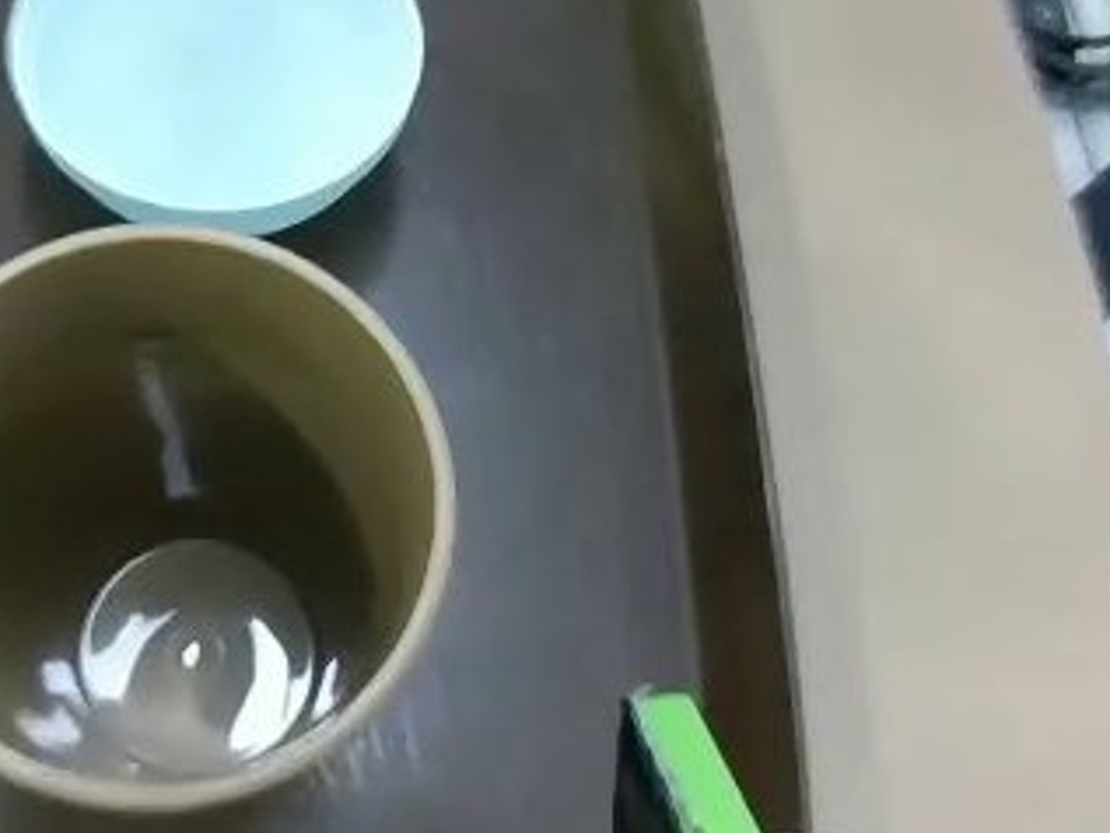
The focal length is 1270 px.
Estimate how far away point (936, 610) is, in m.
0.356
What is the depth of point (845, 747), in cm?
33.6
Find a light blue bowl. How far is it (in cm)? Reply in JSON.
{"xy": [215, 36], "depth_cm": 34.3}
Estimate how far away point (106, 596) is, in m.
0.328
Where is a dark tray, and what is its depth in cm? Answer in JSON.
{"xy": [540, 236], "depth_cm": 38.8}
